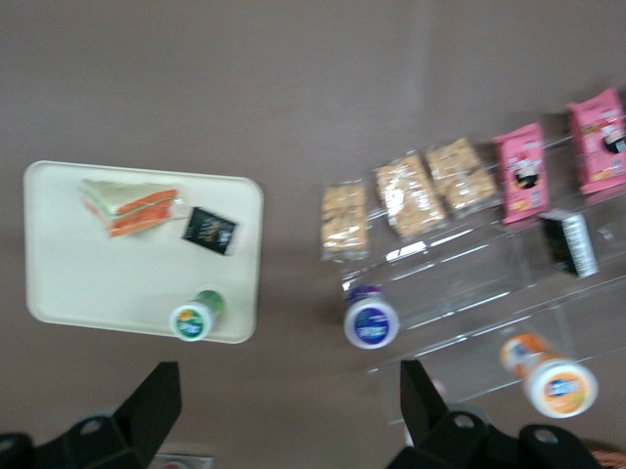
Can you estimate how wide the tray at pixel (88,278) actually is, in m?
Approximately 0.270 m.
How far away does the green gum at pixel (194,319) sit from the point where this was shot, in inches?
Approximately 20.6 in.
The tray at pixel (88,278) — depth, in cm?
Approximately 61.5 cm.
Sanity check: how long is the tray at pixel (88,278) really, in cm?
Approximately 39.3 cm.
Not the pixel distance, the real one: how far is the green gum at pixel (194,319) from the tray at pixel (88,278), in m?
Approximately 0.230 m.
